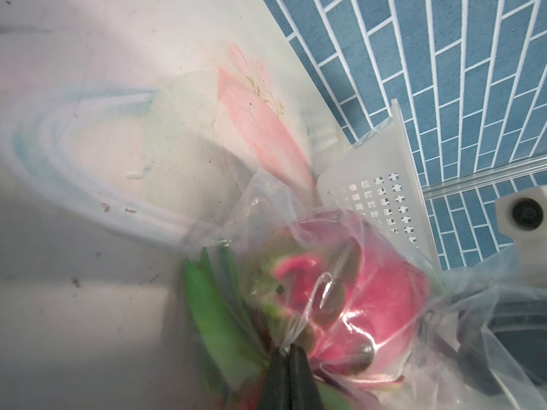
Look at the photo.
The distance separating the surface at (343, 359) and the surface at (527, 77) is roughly 0.581 m.
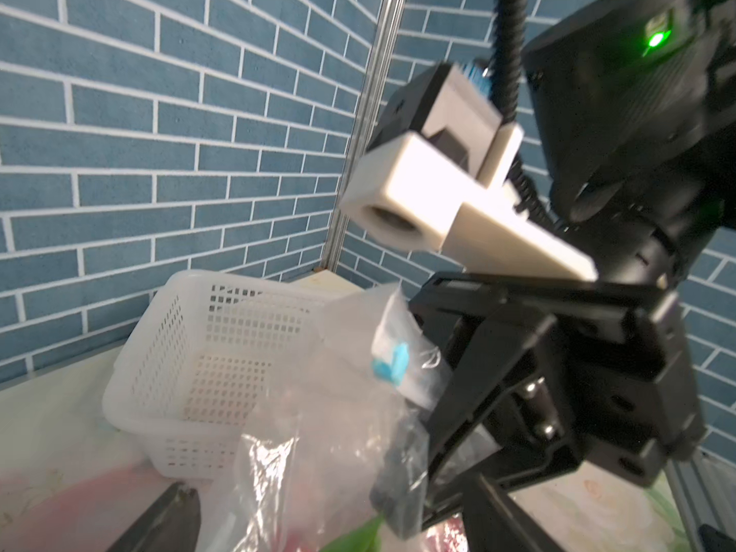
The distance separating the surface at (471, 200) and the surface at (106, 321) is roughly 0.512 m.
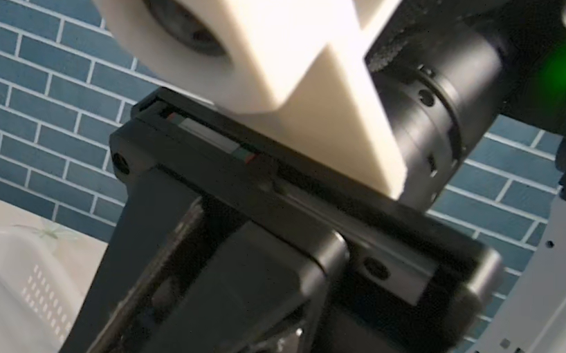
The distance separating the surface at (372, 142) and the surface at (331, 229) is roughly 0.020 m.
